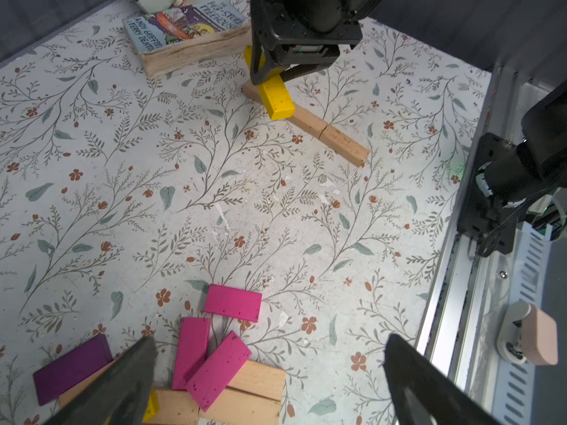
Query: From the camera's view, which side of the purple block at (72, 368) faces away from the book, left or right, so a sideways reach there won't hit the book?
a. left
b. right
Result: a.
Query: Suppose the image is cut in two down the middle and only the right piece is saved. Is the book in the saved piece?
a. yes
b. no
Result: b.
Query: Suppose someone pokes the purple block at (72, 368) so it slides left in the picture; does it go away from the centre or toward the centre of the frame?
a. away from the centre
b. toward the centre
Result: a.
